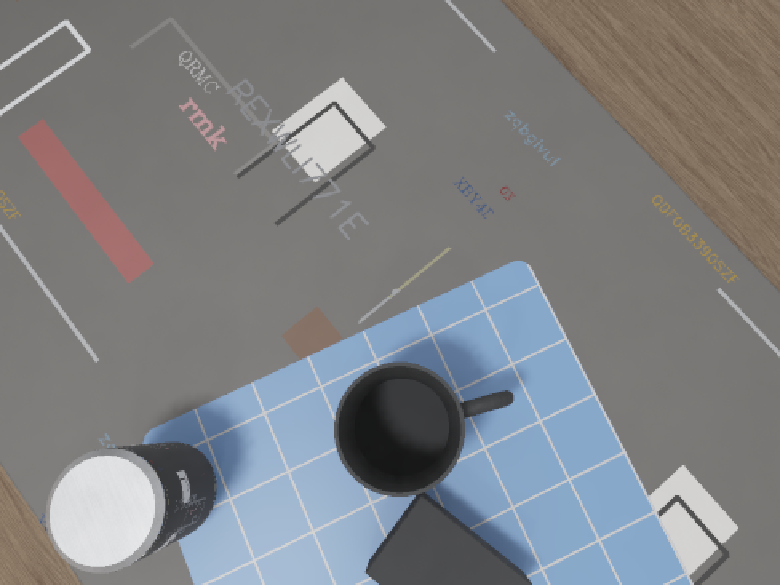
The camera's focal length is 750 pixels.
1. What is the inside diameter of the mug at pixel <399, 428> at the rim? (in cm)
7.2
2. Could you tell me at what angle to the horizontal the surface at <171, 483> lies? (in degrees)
90
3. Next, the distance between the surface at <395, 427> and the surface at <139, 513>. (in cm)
18.6
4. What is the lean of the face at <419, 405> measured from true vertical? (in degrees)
90
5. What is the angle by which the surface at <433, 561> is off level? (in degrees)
0
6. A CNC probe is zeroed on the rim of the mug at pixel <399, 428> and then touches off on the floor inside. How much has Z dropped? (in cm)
9.8
